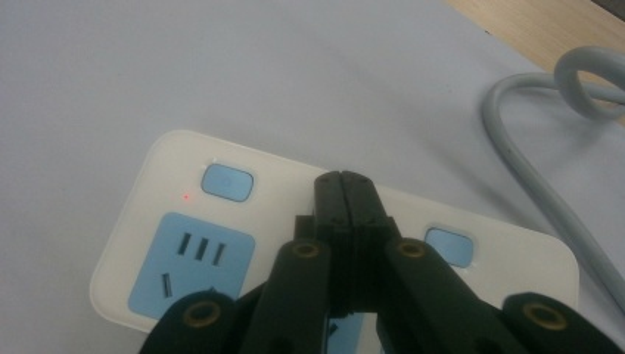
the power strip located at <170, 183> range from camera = 116 mm.
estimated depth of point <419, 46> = 177 mm.
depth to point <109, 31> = 164 mm.
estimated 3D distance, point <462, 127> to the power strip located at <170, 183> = 141 mm.
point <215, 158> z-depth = 120 mm.
